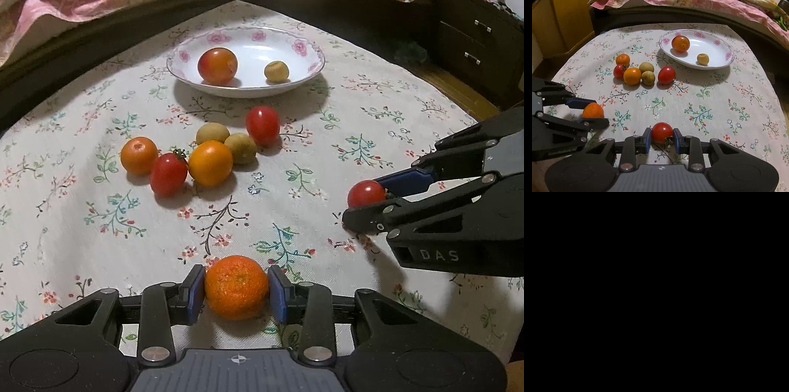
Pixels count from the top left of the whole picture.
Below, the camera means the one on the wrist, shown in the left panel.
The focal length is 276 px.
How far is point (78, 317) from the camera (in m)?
0.078
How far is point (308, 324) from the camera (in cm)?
7.6
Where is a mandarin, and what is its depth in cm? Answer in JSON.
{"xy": [236, 285], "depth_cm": 13.2}
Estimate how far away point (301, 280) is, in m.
0.169
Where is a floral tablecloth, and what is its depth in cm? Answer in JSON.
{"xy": [55, 218], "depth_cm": 18.0}
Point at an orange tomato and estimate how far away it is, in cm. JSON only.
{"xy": [218, 66], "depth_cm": 26.1}
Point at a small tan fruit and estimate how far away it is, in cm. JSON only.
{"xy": [276, 71], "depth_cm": 27.2}
